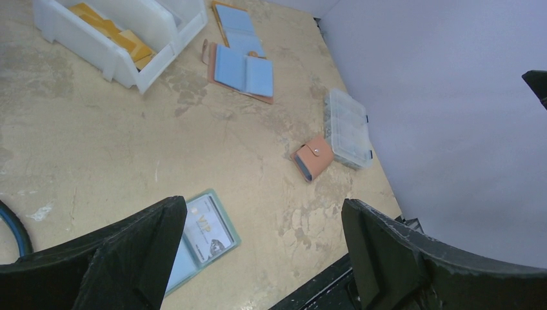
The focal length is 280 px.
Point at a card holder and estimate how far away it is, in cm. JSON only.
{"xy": [312, 158], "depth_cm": 62.2}
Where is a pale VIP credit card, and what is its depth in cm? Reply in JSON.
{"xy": [209, 239], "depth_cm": 42.9}
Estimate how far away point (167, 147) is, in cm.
46.0
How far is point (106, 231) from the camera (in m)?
0.09
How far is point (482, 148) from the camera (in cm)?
68.0
